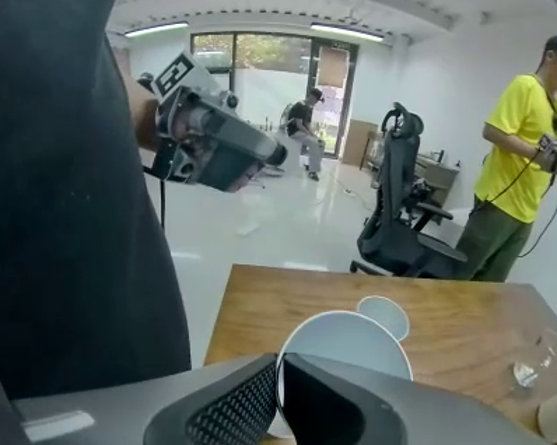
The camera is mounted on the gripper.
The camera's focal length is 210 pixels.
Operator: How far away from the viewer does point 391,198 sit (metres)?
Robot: 1.02 m
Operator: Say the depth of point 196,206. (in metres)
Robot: 2.36 m
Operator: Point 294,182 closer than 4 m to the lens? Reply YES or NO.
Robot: YES
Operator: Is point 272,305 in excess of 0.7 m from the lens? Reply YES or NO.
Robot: NO
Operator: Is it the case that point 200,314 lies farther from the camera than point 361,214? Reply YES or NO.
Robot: NO
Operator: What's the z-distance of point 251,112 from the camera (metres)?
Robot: 4.45 m
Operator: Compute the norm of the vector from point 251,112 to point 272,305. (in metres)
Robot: 4.88 m
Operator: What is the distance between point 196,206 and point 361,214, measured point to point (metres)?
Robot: 1.96 m
